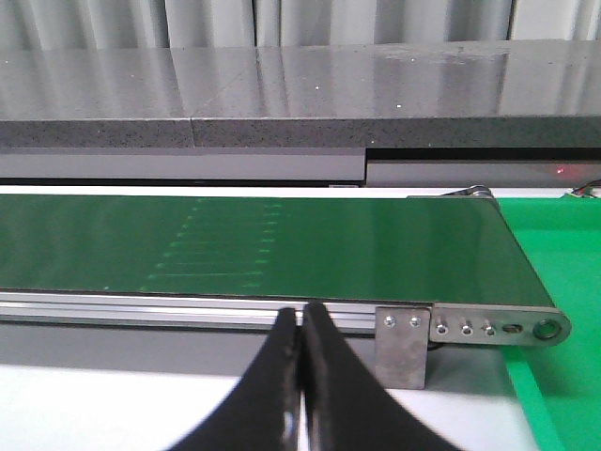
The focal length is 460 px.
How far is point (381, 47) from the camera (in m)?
1.043
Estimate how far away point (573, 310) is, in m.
0.377
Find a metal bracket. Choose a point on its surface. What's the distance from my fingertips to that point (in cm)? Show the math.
Where the fingertips would meet: at (309, 341), depth ≈ 11.7 cm
Metal bracket: at (404, 324), depth ≈ 29.3 cm
Forward = object depth - fingertip depth = 29.3 - 11.7 = 17.6 cm
Right of the fingertips ≈ 6.4 cm
Down from the fingertips ≈ 3.8 cm
Straight-line distance = sqrt(forward^2 + right^2 + down^2) = sqrt(17.6^2 + 6.4^2 + 3.8^2) = 19.1 cm
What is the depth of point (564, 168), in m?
0.579
